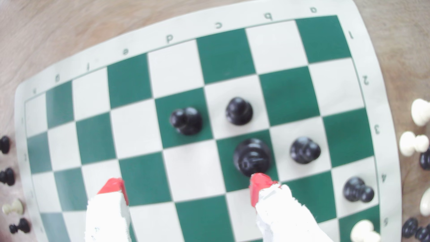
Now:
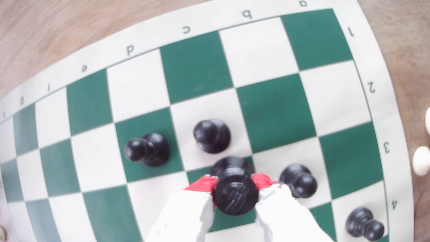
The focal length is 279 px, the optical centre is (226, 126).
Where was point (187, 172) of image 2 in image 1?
[216, 140]
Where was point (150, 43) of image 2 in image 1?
[187, 34]
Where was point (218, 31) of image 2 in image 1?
[244, 29]
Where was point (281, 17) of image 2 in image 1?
[295, 20]
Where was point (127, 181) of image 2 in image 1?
[163, 148]
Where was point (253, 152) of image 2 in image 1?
[270, 125]
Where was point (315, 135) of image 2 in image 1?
[319, 115]
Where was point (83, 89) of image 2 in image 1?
[124, 70]
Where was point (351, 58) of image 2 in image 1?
[350, 56]
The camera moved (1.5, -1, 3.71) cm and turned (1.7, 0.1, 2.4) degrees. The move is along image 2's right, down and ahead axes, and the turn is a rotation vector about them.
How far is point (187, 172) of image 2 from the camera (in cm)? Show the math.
Same point in image 1: (216, 140)
Lens distortion: small
Without the rotation = (216, 140) rotated by (-1.7, -0.1, -2.4) degrees = (216, 149)
Shift in x = 216 - 187 = 29 px
Pixels from centre = 216 - 226 = -10 px
Depth = (focal length * move right - pixels from centre * move ahead) / shift = (279 * 1.5 - (-10) * 3.71) / 29 = (418.5 - (-37.1)) / 29 = 455.6 / 29 = 15.7 cm
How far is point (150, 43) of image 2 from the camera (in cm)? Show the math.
Same point in image 1: (187, 34)
Lens distortion: too large to triangulate
Depth by eye ~ 15.8 cm
